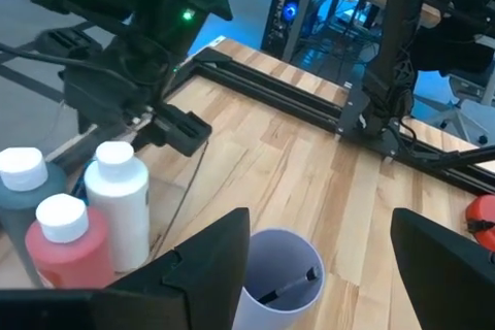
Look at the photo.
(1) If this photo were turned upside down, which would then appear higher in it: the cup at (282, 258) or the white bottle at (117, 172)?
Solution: the cup
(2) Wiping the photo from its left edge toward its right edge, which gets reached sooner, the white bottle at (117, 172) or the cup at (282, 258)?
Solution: the white bottle
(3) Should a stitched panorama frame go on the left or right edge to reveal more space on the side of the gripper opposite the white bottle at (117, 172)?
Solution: right
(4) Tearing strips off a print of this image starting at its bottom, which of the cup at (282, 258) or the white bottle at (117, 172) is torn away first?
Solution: the cup
